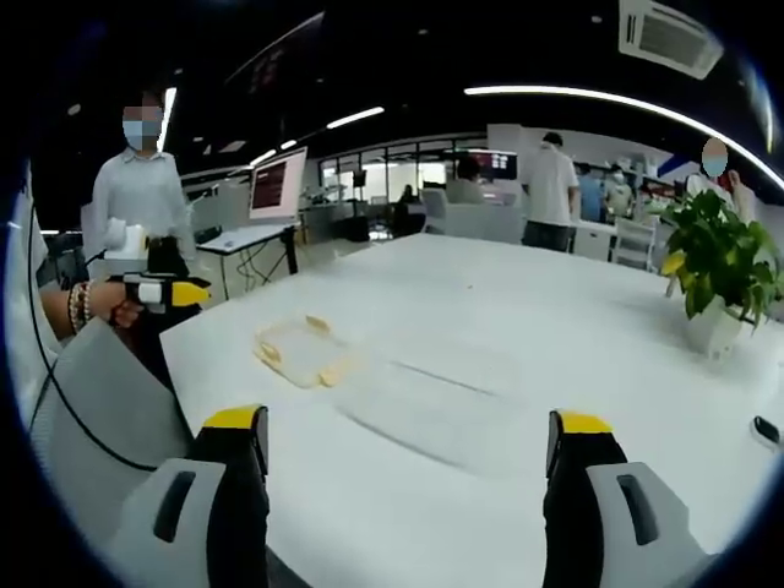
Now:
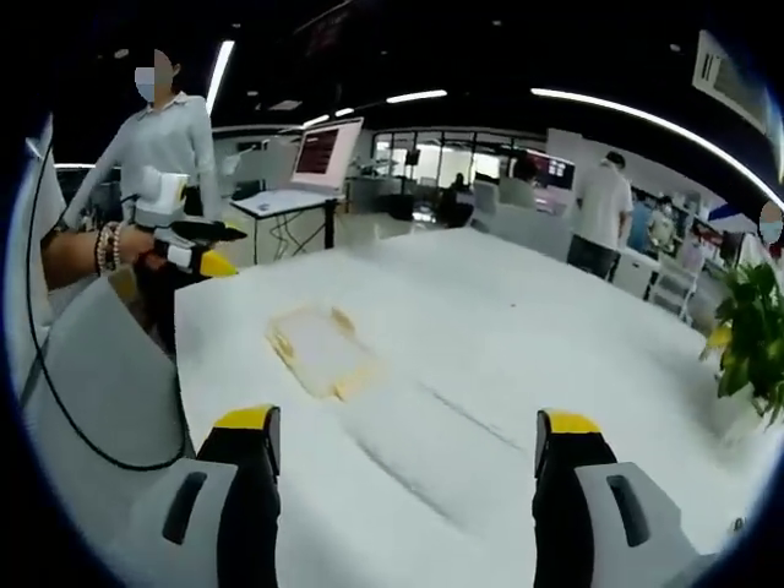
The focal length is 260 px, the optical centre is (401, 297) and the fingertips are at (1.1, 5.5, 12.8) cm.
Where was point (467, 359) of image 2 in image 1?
[439, 337]
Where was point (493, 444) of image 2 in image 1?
[480, 399]
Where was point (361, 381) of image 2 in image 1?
[345, 370]
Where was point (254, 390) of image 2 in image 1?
[246, 396]
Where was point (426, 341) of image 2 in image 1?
[397, 328]
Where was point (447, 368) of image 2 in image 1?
[421, 346]
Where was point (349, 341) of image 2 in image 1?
[327, 340]
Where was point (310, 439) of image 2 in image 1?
[305, 422]
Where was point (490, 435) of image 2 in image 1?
[480, 394]
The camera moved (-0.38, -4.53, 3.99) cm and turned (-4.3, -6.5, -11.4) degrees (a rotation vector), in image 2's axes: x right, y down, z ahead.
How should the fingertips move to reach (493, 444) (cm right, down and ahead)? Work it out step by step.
Same point in image 1: (480, 399)
Lens distortion: too large to triangulate
Depth ~ 23.3 cm
Right of the camera ~ 9.7 cm
Down from the camera ~ 15.7 cm
From the fingertips = (right, down, depth) - fingertips = (9.7, 15.7, 23.3) - (1.1, 5.5, 12.8) = (8.6, 10.2, 10.5) cm
Between the fingers? no
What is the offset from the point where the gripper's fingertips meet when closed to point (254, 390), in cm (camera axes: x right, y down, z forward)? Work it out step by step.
Same point in image 1: (246, 396)
Lens distortion: too large to triangulate
Depth ~ 26.0 cm
Right of the camera ~ -17.7 cm
Down from the camera ~ 11.1 cm
From the fingertips = (right, down, depth) - fingertips = (-17.7, 11.1, 26.0) - (1.1, 5.5, 12.8) = (-18.8, 5.6, 13.2) cm
Between the fingers? no
